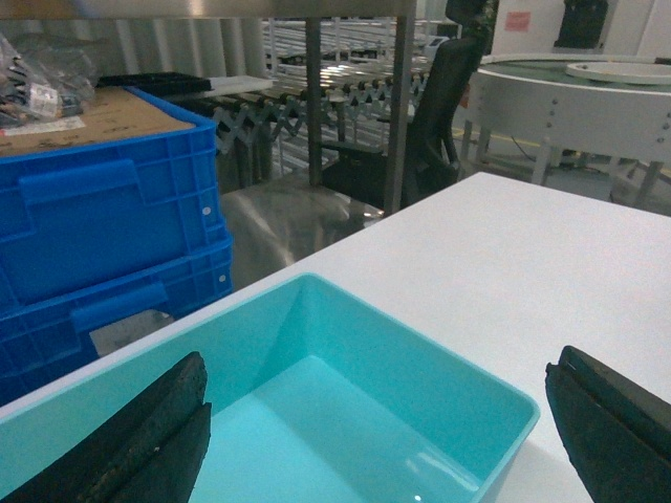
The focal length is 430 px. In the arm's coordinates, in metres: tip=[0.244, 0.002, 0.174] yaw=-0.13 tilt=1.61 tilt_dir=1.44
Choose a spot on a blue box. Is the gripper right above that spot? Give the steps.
Blue box: pixel (347, 420)
Going straight down, the gripper lands: below the picture
Offset right in the picture ≈ -0.007 m
Offset up in the picture ≈ 0.191 m
Picture right, in the arm's axes = (cos(yaw), sin(yaw)) = (cos(-0.13), sin(-0.13)) = (0.992, -0.130)
Picture up, in the arm's axes = (-sin(yaw), cos(yaw)) = (0.130, 0.992)
Move = offset right × picture right + offset up × picture up = -0.007 × (0.992, -0.130) + 0.191 × (0.130, 0.992) = (0.018, 0.190) m
Goal = tip + move = (0.244, 0.002) + (0.018, 0.190) = (0.262, 0.192) m
Distance to move = √(0.018² + 0.190²) = 0.191 m
Lined up (within 0.02 m)? 0.191 ≥ 0.02, so no
